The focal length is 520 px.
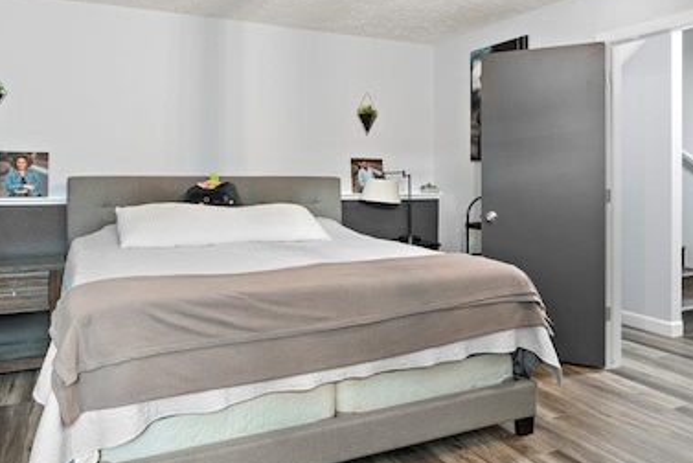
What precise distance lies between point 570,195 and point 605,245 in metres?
0.39

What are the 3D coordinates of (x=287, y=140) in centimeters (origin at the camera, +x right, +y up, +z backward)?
(-52, 80, -444)

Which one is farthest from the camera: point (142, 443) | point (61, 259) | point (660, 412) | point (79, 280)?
point (61, 259)

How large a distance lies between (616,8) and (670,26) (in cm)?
39

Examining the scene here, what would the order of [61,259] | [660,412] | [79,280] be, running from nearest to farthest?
1. [79,280]
2. [660,412]
3. [61,259]

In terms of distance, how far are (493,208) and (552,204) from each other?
411 mm

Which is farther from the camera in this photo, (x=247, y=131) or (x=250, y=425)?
(x=247, y=131)

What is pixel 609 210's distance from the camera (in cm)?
353

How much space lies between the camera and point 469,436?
261cm

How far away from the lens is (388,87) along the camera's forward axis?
4866 mm

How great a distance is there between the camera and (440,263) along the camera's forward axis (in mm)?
2495

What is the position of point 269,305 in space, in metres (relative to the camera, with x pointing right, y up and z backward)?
(-0.29, -0.27, -1.95)

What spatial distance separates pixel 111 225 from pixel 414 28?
9.65ft

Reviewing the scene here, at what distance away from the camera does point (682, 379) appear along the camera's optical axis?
3408 mm

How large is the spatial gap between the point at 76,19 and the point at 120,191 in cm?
130

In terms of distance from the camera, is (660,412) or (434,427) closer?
(434,427)

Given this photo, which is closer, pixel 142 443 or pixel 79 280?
pixel 142 443

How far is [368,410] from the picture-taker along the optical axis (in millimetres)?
2229

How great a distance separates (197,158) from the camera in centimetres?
409

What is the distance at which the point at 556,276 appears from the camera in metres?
3.67

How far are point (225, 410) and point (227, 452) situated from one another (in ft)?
0.46

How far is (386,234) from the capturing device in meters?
4.90

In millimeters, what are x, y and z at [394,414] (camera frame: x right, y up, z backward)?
(192, -748, -2236)
